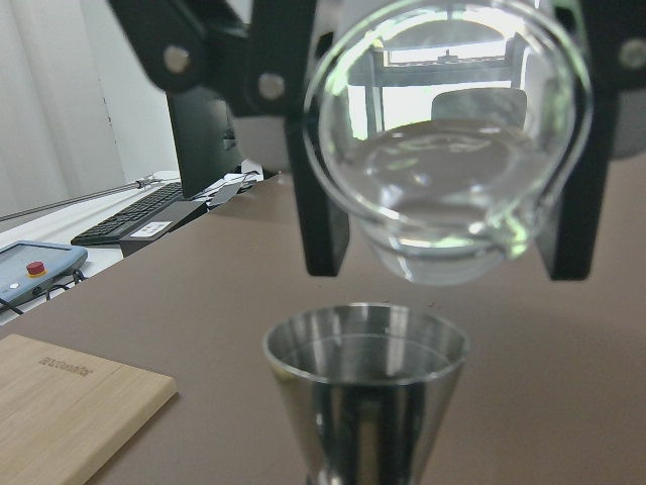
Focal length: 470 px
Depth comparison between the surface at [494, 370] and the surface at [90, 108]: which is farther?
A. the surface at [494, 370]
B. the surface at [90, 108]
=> B. the surface at [90, 108]
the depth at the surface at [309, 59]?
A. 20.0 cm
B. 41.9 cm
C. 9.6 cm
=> C. 9.6 cm
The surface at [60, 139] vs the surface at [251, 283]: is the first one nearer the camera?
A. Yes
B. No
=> B. No
